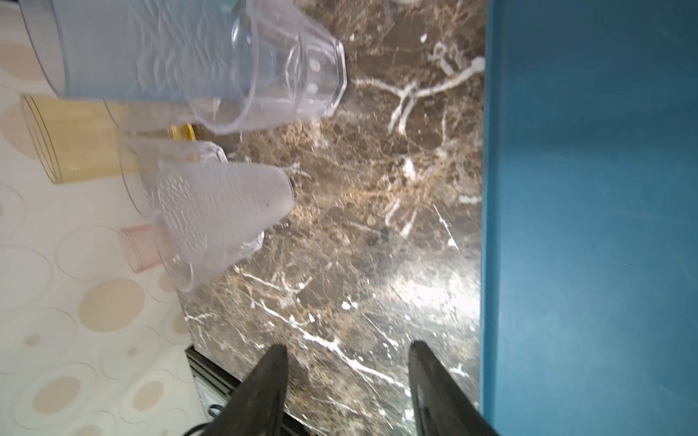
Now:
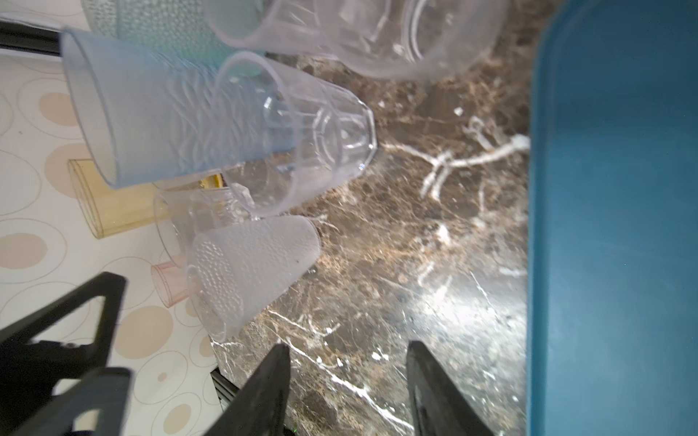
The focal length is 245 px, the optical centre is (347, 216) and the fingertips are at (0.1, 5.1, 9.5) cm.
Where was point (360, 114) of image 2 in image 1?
[331, 46]
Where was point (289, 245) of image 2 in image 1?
[259, 188]
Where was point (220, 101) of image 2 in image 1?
[183, 16]
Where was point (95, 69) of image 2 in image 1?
out of view
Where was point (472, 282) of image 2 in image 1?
[435, 215]
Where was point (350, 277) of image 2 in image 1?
[322, 226]
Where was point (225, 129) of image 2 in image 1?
[189, 48]
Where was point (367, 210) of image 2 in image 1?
[338, 153]
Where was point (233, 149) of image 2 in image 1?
[198, 76]
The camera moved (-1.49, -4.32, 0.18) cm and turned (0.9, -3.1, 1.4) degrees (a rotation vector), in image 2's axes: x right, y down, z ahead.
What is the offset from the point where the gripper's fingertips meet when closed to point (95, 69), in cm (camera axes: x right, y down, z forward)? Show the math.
Match in image 1: out of view, so can't triangulate
Estimated depth ≈ 11.8 cm
Right of the camera ≈ -12.2 cm
Down from the camera ≈ -6.6 cm
Offset = (right, down, depth) − fingertips = (-12.2, -6.6, 11.8) − (0.1, 5.1, 9.5) = (-12.3, -11.7, 2.3) cm
If I closed now, would that point be between the fingertips? no
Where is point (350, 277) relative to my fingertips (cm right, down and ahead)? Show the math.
Match in image 1: (322, 226)
Lens distortion: small, but non-square pixels can throw off triangulation
Estimated depth ≈ 24.6 cm
Right of the camera ≈ 0.3 cm
Down from the camera ≈ 5.7 cm
Offset = (right, down, depth) − fingertips = (0.3, 5.7, 24.6) − (0.1, 5.1, 9.5) = (0.2, 0.6, 15.1) cm
If I closed now, would that point be between the fingertips? no
